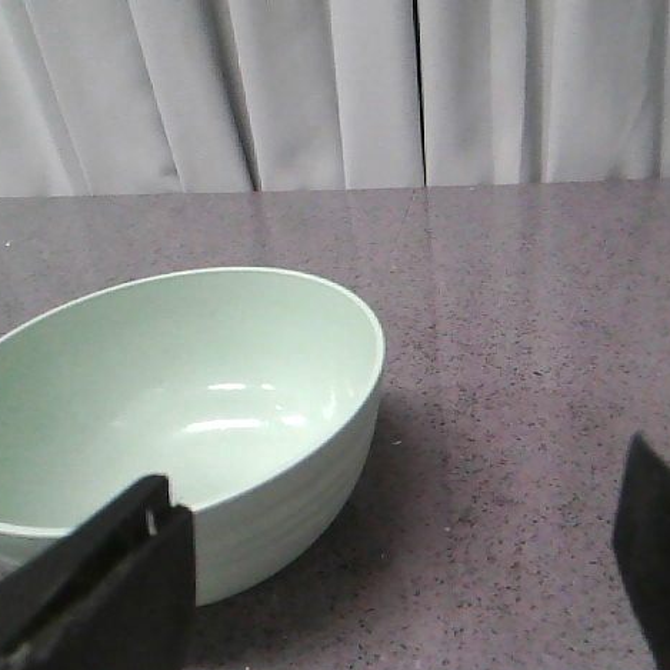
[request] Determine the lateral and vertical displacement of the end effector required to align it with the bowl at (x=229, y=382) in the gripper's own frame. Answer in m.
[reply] Go 0.097 meters to the left and 0.105 meters down.
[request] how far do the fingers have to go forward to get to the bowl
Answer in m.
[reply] Approximately 0.277 meters.
